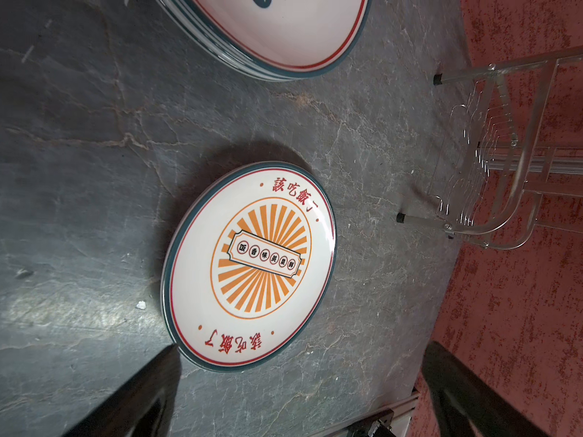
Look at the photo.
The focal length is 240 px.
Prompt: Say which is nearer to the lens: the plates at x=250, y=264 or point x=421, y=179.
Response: the plates at x=250, y=264

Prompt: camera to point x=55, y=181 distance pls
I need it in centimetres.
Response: 14.4cm

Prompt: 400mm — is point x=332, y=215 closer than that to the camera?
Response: yep

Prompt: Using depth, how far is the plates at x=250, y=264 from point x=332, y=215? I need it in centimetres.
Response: 10.4cm

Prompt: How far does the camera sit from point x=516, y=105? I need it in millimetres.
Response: 574mm

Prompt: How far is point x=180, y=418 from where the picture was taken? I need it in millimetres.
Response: 227mm

